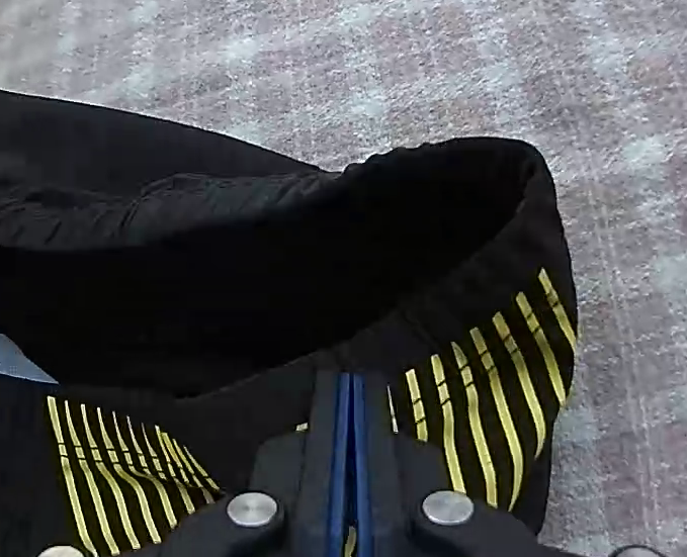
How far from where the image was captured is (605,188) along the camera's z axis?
0.513ft

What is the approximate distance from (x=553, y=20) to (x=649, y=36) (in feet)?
0.100

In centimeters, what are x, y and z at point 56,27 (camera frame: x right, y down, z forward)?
(-12.7, -10.8, 23.5)

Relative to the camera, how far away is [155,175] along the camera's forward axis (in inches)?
7.64

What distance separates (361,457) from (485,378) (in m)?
0.045

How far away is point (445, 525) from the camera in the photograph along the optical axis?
7.4 cm

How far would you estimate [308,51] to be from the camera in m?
0.193

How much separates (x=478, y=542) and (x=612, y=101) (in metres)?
0.136

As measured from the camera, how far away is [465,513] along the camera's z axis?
76 millimetres

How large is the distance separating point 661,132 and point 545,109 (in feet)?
0.113

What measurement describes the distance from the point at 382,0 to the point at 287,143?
0.058m

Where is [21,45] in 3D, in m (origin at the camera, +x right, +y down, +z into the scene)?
(-0.147, -0.102, 0.240)

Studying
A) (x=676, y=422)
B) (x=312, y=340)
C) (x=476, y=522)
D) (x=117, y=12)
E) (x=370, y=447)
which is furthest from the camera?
(x=117, y=12)

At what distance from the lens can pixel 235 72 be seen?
0.654 ft

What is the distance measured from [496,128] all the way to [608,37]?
0.047 meters

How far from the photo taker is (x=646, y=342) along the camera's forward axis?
14.5 centimetres

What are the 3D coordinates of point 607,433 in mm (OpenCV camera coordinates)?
(66, 40, 143)

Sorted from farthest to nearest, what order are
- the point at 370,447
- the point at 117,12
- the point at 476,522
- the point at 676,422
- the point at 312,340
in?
the point at 117,12 → the point at 312,340 → the point at 676,422 → the point at 370,447 → the point at 476,522

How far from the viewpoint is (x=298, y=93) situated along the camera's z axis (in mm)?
190

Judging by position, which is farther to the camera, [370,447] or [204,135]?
[204,135]

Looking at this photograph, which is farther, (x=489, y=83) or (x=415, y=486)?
(x=489, y=83)

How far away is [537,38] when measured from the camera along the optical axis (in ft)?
0.561

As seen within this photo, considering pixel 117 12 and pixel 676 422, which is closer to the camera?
pixel 676 422
